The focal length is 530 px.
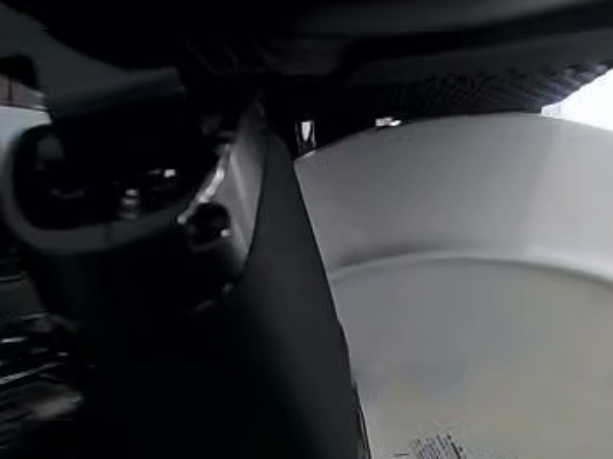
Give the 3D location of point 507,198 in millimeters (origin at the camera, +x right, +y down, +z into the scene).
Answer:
(41, -6, 103)

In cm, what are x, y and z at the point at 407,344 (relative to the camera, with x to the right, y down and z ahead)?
(2.3, 2.6, 11.7)

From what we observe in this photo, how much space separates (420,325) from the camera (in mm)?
113

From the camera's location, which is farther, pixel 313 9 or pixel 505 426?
pixel 505 426

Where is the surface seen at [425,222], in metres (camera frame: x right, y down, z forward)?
(0.024, -0.001, 0.106)

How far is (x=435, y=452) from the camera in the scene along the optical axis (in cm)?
14.0

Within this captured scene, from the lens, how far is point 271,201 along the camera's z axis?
0.07 m

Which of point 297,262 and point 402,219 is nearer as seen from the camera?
point 297,262

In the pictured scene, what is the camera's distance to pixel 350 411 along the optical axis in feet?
0.28

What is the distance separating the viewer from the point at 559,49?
5.8 cm

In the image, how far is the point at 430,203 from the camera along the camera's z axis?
4.23 inches

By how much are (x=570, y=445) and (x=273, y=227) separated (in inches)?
4.49

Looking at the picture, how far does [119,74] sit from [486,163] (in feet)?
0.25

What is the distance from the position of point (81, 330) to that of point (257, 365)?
0.068ft

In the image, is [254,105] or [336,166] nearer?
[254,105]

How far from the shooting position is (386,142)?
118mm

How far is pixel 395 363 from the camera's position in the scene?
122mm

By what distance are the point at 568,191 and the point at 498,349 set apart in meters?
0.04

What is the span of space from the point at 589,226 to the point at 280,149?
0.223 feet

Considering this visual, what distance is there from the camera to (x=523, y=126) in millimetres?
108
